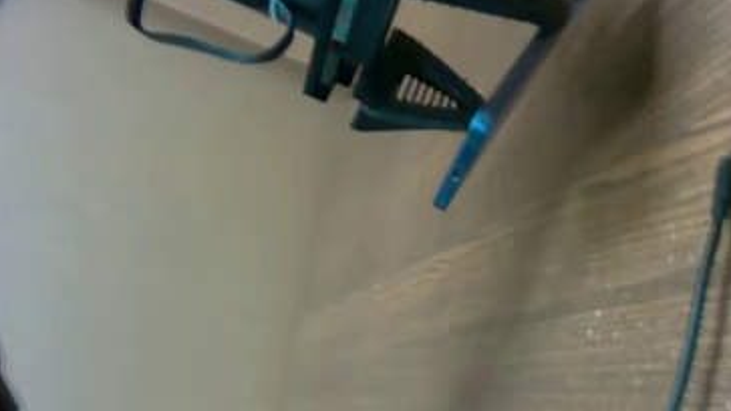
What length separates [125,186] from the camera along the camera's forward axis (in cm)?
96.3

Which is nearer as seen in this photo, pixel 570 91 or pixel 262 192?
pixel 570 91

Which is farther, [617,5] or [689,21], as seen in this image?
[617,5]

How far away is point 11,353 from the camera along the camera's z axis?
86.4 cm

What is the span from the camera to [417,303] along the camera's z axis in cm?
56.3

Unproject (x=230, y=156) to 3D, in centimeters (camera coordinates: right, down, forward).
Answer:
(-20.0, -7.3, 103.5)

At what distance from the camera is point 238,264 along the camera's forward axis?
99.4 centimetres

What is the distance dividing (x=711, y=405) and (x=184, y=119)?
2.967ft

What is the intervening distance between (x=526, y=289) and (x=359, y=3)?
0.666 ft

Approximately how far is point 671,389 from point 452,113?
179 mm

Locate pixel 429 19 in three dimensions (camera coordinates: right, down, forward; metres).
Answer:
(0.081, -0.224, 0.806)

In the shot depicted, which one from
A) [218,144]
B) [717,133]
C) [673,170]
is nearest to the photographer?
[717,133]

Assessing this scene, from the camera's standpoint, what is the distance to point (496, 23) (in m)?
0.591

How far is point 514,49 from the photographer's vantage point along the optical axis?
0.533m

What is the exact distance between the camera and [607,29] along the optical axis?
40.2 cm

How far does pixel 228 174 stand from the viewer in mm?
1026

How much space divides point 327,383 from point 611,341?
0.497 meters

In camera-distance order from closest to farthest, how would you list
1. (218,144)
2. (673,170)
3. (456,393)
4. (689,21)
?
(673,170) → (689,21) → (456,393) → (218,144)

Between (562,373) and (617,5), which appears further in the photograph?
(617,5)

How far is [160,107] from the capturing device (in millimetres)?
1011

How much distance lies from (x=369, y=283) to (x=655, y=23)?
0.436 meters

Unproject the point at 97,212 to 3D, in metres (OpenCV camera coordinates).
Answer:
(-0.360, 0.012, 0.939)

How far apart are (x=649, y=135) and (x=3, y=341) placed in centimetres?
83.2
